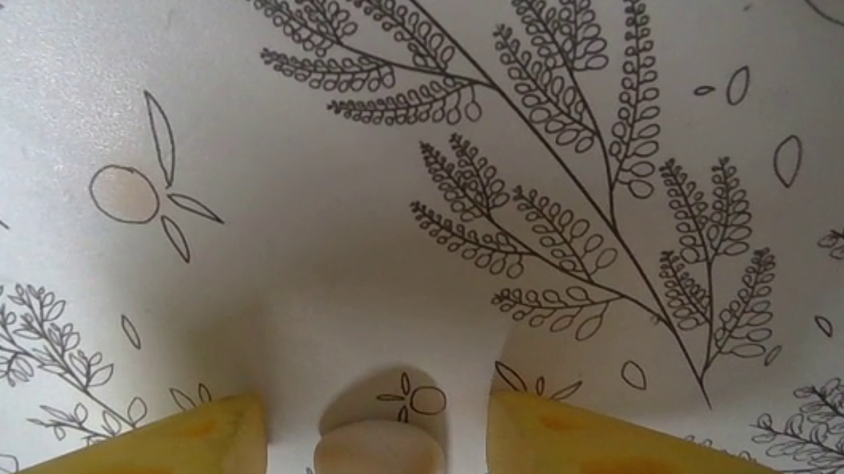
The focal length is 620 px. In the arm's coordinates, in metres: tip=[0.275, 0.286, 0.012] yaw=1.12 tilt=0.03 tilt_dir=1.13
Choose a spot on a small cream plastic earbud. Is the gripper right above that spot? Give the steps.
Small cream plastic earbud: at (378, 473)
Going straight down, the gripper lands at: (377, 422)
Offset right in the image ≈ -0.001 m
Offset up in the image ≈ -0.006 m
Image right, in the arm's axes = (cos(yaw), sin(yaw)) = (cos(1.12), sin(1.12)) = (0.436, 0.900)
Image up, in the arm's axes = (-sin(yaw), cos(yaw)) = (-0.900, 0.436)
Move = offset right * image right + offset up * image up = -0.001 * (0.436, 0.900) + (-0.006) * (-0.900, 0.436) = (0.005, -0.004) m
Target = tip + move = (0.275, 0.286) + (0.005, -0.004) = (0.280, 0.282) m
Distance to move = sqrt(0.005^2 + (-0.004)^2) = 0.006 m
Lined up (within 0.02 m)? 0.006 < 0.02, so yes
